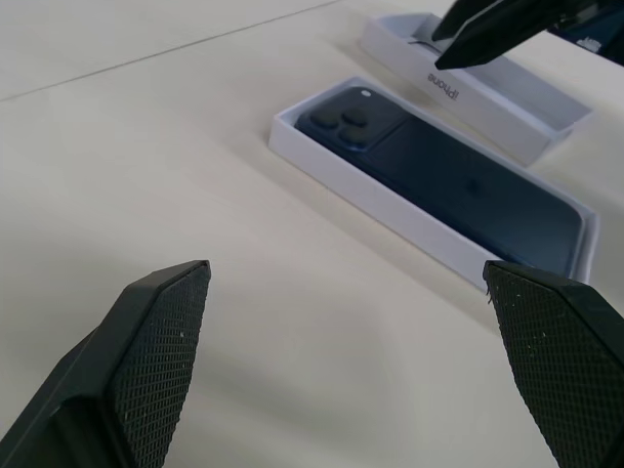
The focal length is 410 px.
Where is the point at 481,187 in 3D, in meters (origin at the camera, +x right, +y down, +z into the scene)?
(0.087, -0.024, 0.205)

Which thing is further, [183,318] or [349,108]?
[349,108]

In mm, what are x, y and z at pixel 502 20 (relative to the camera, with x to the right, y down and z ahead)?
(105, -117, 217)

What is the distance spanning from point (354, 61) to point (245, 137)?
0.468ft

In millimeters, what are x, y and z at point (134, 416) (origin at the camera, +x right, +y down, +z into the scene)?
(-27, 28, 61)

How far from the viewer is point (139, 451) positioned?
0.202ft

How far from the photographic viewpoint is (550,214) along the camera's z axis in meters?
0.207

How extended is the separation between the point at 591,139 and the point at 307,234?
0.280 metres

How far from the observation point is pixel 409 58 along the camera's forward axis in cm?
30.7

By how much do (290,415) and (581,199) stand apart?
246 millimetres

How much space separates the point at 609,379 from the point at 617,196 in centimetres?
27.5

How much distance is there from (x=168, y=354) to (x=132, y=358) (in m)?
0.013

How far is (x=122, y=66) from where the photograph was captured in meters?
0.228

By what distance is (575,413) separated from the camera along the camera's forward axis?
2.59 inches

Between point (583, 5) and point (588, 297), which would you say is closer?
point (588, 297)

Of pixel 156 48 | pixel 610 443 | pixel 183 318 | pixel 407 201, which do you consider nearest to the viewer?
pixel 610 443

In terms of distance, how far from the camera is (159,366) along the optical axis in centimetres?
6.9

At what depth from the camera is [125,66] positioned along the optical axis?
227 millimetres

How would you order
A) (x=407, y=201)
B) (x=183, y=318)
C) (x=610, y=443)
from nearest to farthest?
(x=610, y=443) → (x=183, y=318) → (x=407, y=201)

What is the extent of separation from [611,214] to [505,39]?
5.26 inches

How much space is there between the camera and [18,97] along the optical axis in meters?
0.190

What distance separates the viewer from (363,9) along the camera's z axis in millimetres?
378

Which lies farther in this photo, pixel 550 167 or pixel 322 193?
pixel 550 167
